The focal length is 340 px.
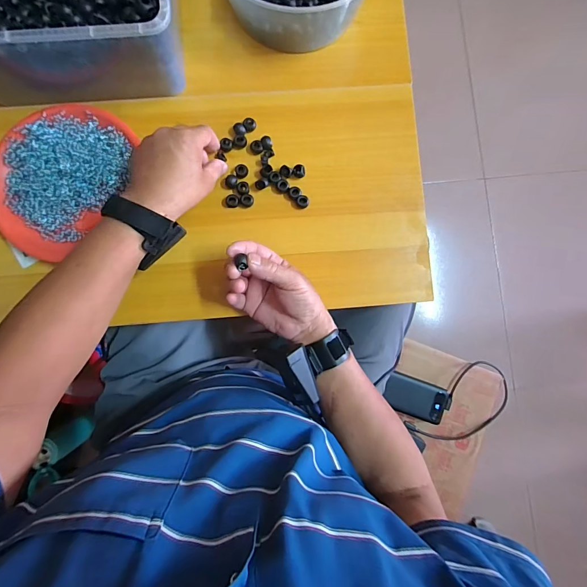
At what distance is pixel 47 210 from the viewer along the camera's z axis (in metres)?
0.41

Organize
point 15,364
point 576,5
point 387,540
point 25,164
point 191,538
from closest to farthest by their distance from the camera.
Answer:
point 191,538, point 387,540, point 15,364, point 25,164, point 576,5

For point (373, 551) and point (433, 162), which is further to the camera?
point (433, 162)

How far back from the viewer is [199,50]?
442 mm

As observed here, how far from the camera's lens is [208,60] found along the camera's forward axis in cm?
44.6

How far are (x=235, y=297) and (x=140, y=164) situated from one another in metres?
0.17

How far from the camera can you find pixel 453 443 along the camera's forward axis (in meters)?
0.71

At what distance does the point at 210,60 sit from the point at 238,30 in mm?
61

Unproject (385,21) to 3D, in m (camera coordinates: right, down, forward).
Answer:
(0.127, -0.382, 0.444)

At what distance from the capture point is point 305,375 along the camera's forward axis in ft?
1.27

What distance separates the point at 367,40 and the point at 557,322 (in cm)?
105.3

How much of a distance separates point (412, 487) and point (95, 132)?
0.56 meters

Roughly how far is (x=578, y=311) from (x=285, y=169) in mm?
1069

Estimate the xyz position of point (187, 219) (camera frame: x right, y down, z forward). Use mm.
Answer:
(-136, -98, 429)

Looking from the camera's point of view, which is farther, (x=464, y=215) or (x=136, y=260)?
(x=464, y=215)

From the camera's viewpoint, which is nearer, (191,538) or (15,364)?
(191,538)

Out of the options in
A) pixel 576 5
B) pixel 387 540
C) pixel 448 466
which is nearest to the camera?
pixel 387 540

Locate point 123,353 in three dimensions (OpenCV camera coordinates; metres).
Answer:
(-0.237, 0.080, 0.481)

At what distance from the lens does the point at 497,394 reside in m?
0.71

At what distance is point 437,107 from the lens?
92.6cm

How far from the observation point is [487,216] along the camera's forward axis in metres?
0.92

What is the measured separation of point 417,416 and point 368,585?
0.52 metres

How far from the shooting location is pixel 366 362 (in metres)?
0.50
